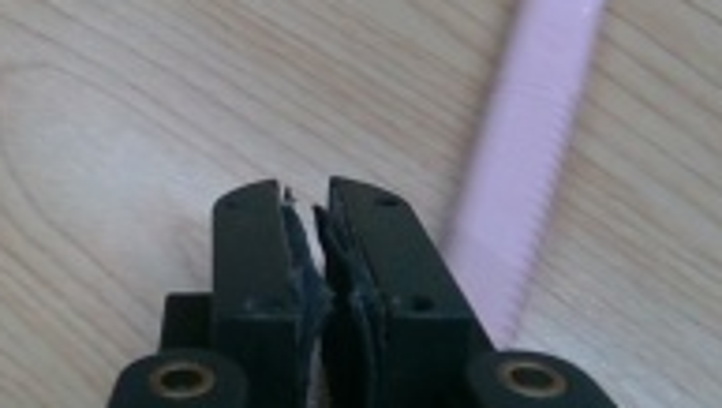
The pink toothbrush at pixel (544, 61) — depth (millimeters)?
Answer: Maybe 138 mm.
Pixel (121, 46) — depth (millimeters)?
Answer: Maybe 134 mm.
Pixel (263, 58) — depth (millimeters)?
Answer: Maybe 135 mm.
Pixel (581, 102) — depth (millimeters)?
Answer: Maybe 135 mm.
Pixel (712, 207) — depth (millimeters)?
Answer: Maybe 128 mm.
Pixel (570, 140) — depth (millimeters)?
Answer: Maybe 132 mm.
